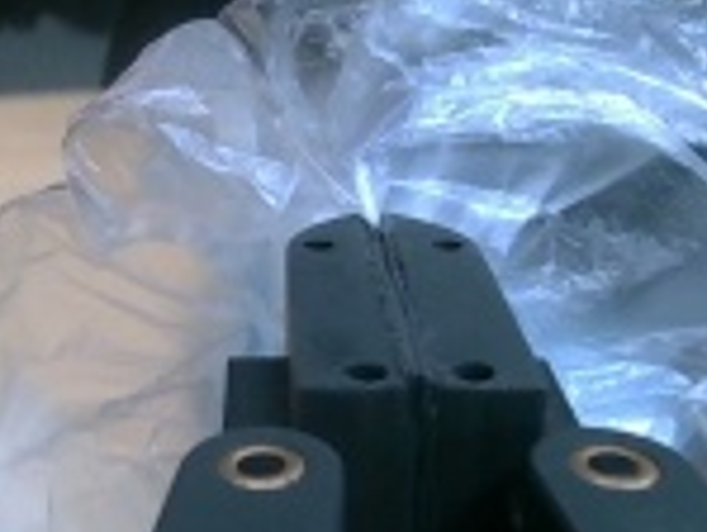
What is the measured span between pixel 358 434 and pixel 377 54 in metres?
0.10

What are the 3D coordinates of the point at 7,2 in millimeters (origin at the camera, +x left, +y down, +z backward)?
(789, -600, -2280)

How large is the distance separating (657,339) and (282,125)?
6.8cm

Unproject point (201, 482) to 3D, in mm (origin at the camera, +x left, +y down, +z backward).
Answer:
(11, 15, -71)

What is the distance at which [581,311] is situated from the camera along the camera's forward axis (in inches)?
6.26

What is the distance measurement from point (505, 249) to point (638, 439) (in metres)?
0.08

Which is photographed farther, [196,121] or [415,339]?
[196,121]

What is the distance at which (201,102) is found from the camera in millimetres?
165

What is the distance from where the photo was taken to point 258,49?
0.17 metres

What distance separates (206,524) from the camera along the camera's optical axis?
0.07 meters

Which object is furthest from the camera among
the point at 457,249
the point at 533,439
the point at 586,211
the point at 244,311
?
the point at 586,211

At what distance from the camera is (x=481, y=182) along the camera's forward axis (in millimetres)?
159

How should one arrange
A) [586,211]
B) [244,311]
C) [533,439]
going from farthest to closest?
[586,211] > [244,311] > [533,439]

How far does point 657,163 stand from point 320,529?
0.372ft

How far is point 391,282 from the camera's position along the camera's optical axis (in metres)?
0.10

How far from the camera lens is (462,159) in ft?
0.52

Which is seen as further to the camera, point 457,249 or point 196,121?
point 196,121

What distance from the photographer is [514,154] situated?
0.524 ft

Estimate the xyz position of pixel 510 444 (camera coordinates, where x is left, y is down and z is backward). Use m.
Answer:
(-0.012, 0.014, -0.083)

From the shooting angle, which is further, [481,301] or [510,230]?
[510,230]

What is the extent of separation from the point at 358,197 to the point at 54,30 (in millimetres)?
2418

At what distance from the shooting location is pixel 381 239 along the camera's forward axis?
0.12 metres

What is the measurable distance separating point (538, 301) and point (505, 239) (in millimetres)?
10
